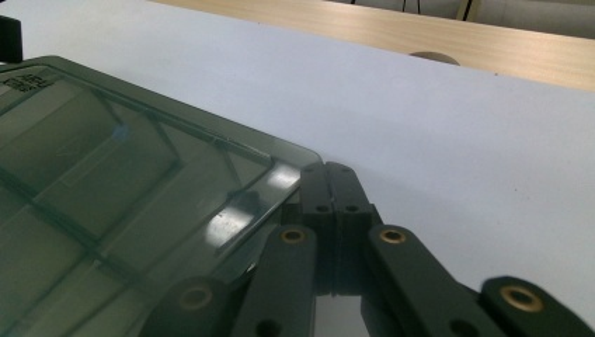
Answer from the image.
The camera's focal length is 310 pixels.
Tell me how far into the scene the spot at 310,205 sits, measured from the camera. Answer in m.
=> 0.081 metres
Tell me how far into the scene the spot at 355,96 sits, measured from the camera. Answer in m.
=> 0.204 metres
Tell me how far into the scene the spot at 219,37 sits, measured from the camera. Answer in m.
=> 0.274 metres
Tell me how far into the scene the spot at 341,25 sits, measured from the camera. Answer in m.
=> 0.305 metres
